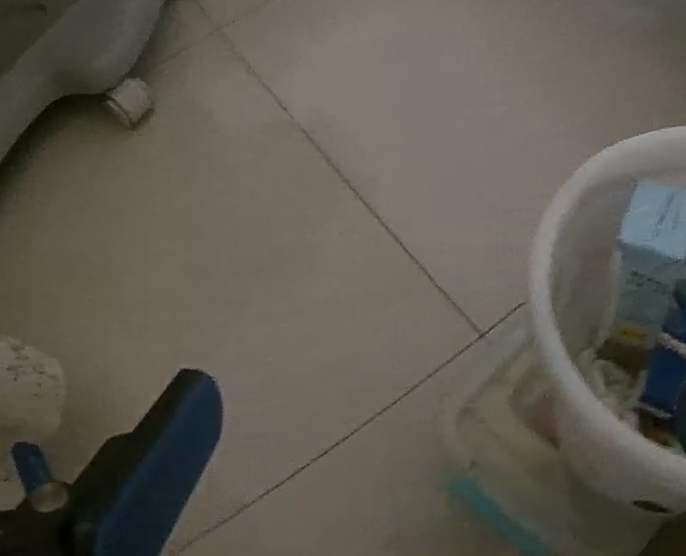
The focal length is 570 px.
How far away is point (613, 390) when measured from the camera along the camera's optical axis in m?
0.31

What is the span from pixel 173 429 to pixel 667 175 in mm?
268

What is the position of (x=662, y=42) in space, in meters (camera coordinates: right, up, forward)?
(0.441, 0.330, 0.652)

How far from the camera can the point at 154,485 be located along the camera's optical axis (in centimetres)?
8.5

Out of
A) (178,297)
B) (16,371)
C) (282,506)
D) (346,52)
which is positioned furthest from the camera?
(346,52)

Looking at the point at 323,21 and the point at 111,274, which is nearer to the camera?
the point at 111,274

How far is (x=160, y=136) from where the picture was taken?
0.69 meters

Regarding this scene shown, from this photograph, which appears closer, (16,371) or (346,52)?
(16,371)

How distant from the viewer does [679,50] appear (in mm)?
643

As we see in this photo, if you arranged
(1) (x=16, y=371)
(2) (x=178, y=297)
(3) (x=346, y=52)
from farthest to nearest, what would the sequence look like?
1. (3) (x=346, y=52)
2. (2) (x=178, y=297)
3. (1) (x=16, y=371)

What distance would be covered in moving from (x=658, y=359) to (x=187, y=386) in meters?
0.28

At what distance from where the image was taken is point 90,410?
0.54 meters

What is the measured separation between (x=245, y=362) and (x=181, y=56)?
1.541ft

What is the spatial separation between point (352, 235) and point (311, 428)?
0.20 metres

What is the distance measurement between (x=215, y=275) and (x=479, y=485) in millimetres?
353

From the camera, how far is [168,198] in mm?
638

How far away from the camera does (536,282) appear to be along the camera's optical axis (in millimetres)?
220

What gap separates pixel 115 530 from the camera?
73 millimetres

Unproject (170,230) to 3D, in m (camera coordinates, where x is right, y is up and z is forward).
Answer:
(-0.197, 0.050, 0.619)

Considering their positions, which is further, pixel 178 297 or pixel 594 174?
pixel 178 297

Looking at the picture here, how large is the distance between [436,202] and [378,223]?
0.07m

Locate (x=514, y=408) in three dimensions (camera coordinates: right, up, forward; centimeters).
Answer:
(11.3, -9.0, 36.3)

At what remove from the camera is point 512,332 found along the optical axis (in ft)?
1.68
